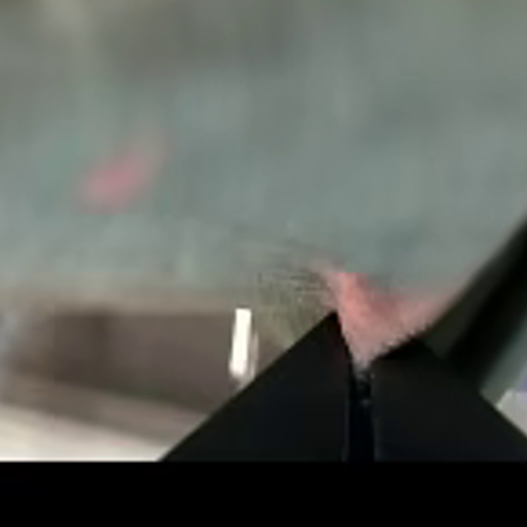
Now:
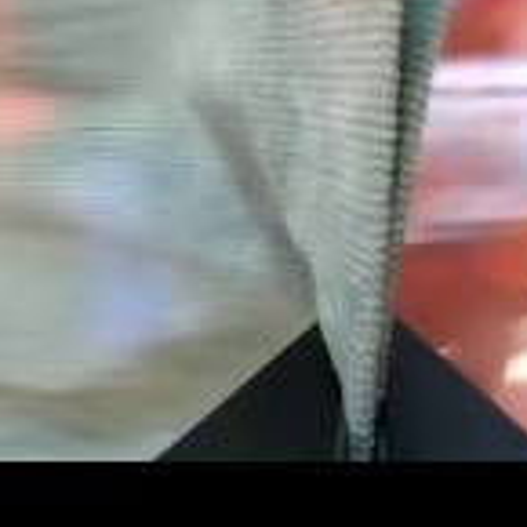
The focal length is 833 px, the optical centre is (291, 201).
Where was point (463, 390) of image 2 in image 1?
on the gripper
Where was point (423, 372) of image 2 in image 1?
on the gripper
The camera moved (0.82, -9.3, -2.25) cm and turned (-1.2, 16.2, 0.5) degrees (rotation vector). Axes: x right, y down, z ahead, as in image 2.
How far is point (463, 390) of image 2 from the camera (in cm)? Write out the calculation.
Match in image 1: it moves with the camera, so can't triangulate
Estimated depth ≈ 12.3 cm
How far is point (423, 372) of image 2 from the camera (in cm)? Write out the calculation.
Match in image 1: it moves with the camera, so can't triangulate
Estimated depth ≈ 13.0 cm
